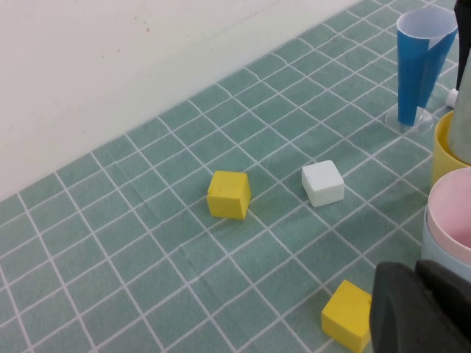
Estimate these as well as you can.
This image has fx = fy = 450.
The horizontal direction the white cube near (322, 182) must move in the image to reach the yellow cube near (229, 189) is left.
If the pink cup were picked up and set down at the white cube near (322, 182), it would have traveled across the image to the left.
